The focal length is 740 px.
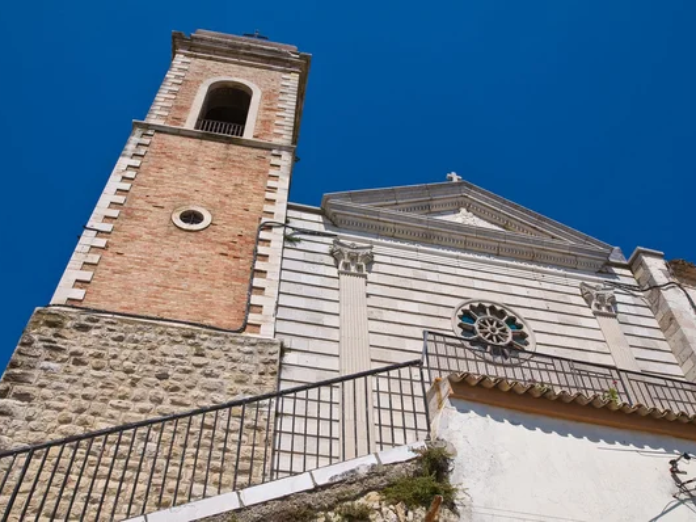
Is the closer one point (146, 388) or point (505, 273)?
point (146, 388)

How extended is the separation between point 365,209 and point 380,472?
27.4 ft

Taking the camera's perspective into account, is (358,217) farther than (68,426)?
Yes

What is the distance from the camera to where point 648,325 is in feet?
46.9

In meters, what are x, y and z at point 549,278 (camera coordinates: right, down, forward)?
(4.07, 0.36, 14.87)

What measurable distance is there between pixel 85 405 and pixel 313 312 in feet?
13.4

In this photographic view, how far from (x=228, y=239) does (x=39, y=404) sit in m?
4.63

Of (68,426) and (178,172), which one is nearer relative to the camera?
(68,426)

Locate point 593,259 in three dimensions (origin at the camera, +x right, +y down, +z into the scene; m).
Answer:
(5.16, -0.04, 15.54)

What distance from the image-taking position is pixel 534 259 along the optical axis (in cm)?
1535

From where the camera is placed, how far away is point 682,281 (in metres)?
15.6

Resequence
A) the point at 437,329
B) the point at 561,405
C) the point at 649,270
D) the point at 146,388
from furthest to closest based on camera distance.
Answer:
the point at 649,270 > the point at 437,329 > the point at 146,388 > the point at 561,405

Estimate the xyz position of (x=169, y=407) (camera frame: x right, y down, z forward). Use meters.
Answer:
(-2.36, 1.93, 9.79)

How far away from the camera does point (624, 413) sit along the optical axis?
325 inches

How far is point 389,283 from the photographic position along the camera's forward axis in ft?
44.1

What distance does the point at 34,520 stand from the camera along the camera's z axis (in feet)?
26.1

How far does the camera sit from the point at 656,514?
7.46 m

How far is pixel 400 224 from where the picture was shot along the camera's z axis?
14.9m

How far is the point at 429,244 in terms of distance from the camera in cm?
1488

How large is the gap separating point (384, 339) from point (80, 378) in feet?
15.8

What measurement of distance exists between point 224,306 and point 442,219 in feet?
18.6

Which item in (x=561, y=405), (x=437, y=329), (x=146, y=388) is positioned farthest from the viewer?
(x=437, y=329)

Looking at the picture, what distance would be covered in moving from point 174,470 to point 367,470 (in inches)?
115
